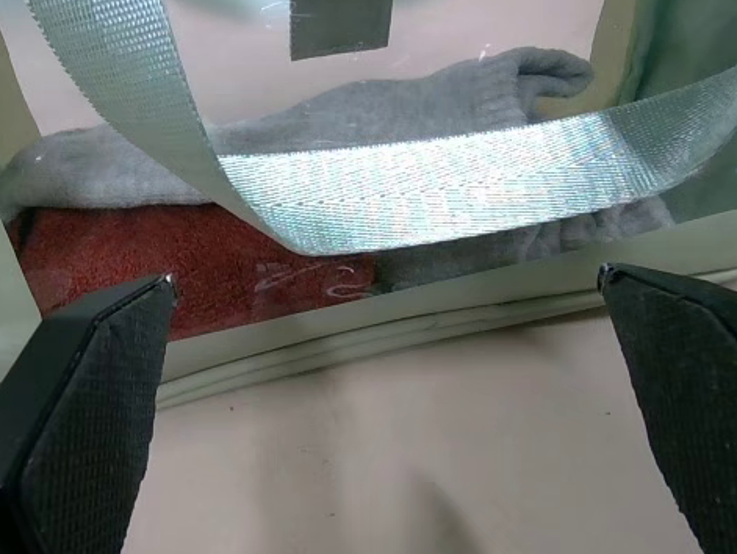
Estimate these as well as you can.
[request] Guess how far the grey webbing strap at column 462, row 165 is from the lens. (Unit: millimetres) Answer in JSON.
[reply] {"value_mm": 134}
[request] Between the spot at pixel column 337, row 301 and the spot at pixel column 701, row 432, which is nearer the lens? Answer in JSON.
[reply] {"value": "spot at pixel column 701, row 432"}
[request] What's the range from the camera to the spot at pixel column 401, row 115 in millimetres? Answer in JSON.
[reply] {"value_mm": 190}
[request] Quick one: depth of the spot at pixel column 118, row 315 in millimetres? Answer in JSON.
[reply] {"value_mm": 79}
